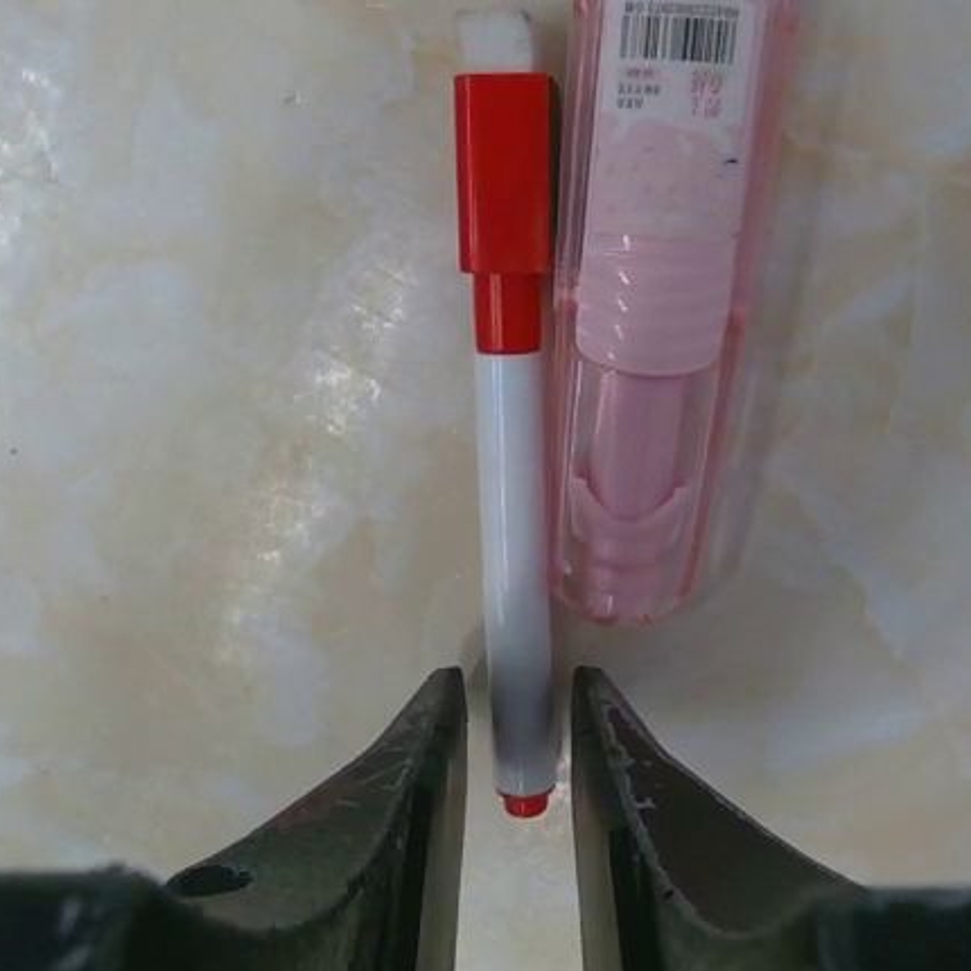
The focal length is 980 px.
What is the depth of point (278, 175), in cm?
13.4
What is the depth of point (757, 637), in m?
0.147
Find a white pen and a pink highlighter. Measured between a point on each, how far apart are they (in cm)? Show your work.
White pen: at (502, 89), depth ≈ 11.5 cm
Pink highlighter: at (683, 66), depth ≈ 11.3 cm
Gap in the image plane ≈ 2.1 cm
Depth gap = 11.5 - 11.3 = 0.2 cm
Distance = sqrt(gap in the image plane^2 + depth gap^2) = sqrt(2.1^2 + 0.2^2) = 2.1 cm
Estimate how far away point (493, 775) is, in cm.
15.3
